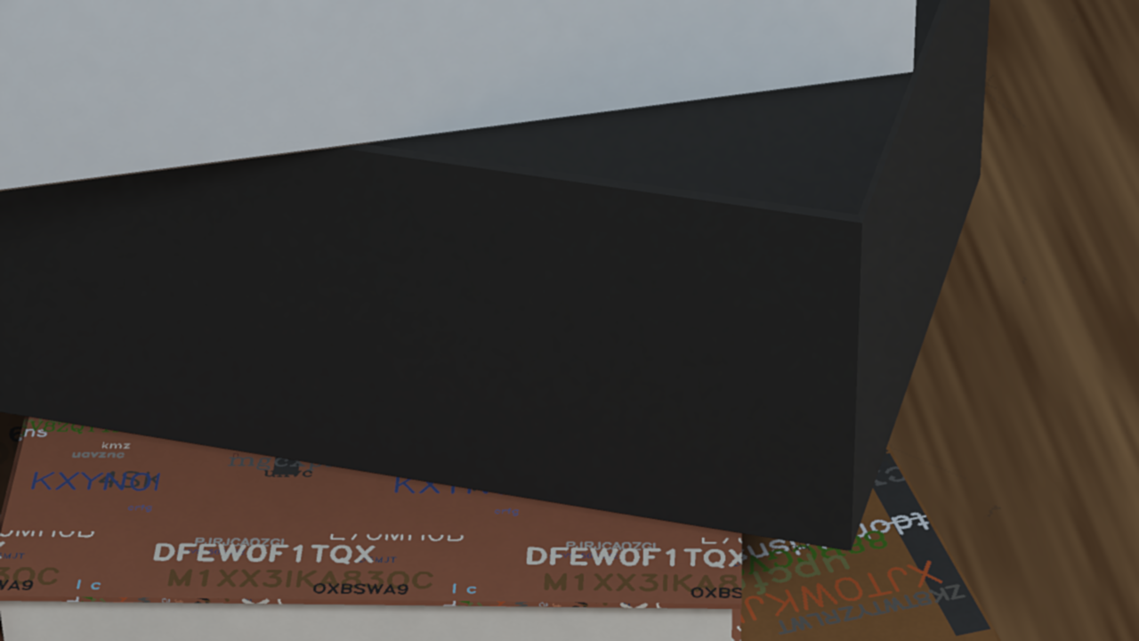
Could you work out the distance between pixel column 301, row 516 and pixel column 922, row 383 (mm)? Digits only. 131
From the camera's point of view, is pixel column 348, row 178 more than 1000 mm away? No
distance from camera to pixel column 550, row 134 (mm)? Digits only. 584
